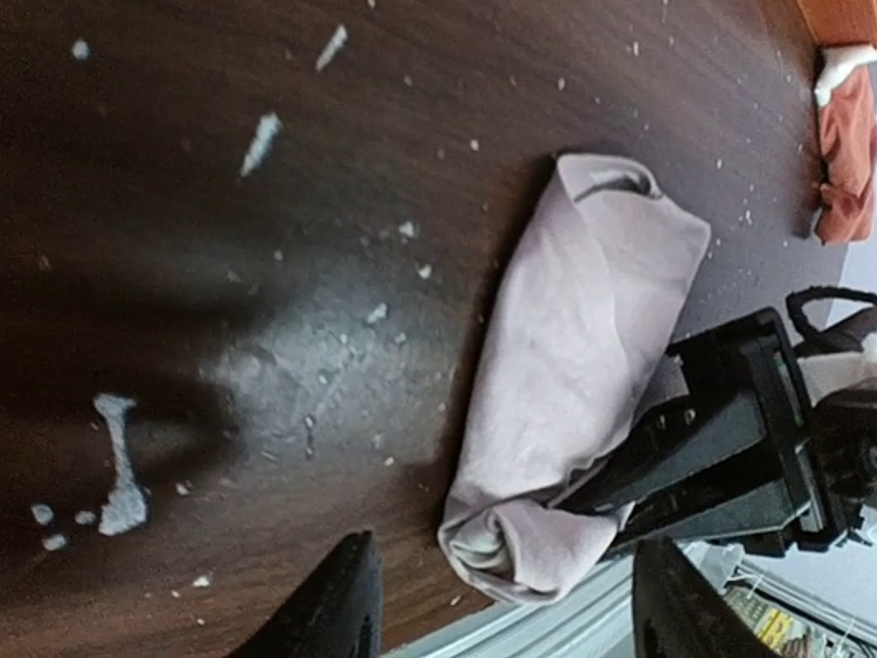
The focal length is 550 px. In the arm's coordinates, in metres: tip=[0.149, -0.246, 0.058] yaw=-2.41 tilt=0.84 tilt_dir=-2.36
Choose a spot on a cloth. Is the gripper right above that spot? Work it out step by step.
Cloth: pixel (609, 254)
Spot straight below the gripper: (353, 442)
Offset right in the picture ≈ 0.089 m
Offset up in the picture ≈ 0.025 m
Picture right, in the arm's axes = (cos(yaw), sin(yaw)) = (cos(-2.41), sin(-2.41)) = (-0.744, -0.668)
Picture up, in the arm's axes = (-sin(yaw), cos(yaw)) = (0.668, -0.744)
Move = offset right · picture right + offset up · picture up = 0.089 · (-0.744, -0.668) + 0.025 · (0.668, -0.744) = (-0.050, -0.078) m
Target = tip + move = (0.149, -0.246) + (-0.050, -0.078) = (0.099, -0.324) m
Length of the move = √((-0.050)² + (-0.078)²) = 0.093 m
Lined up (within 0.02 m)? 0.093 ≥ 0.02, so no
